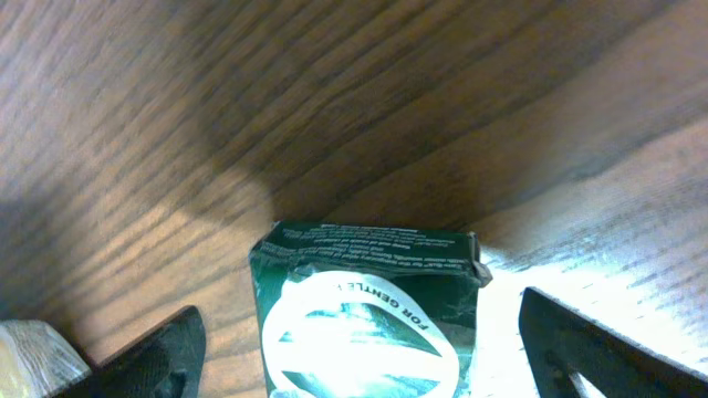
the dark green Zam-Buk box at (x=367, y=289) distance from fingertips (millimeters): 19
